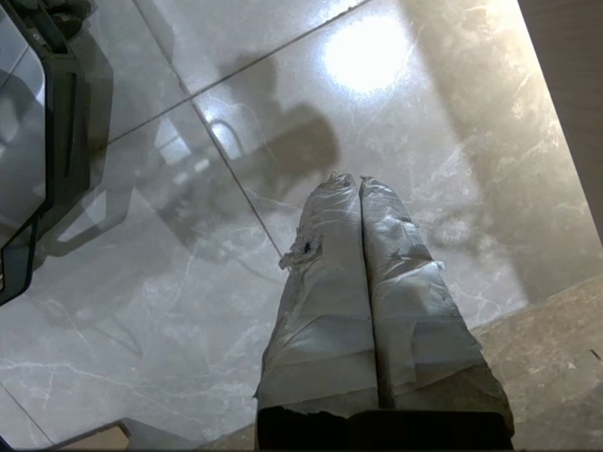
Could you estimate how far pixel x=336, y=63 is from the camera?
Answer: about 0.684 meters
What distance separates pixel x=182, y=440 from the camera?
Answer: about 0.937 meters
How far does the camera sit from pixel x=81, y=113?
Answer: about 0.566 meters
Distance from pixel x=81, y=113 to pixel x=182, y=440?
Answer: about 0.676 meters
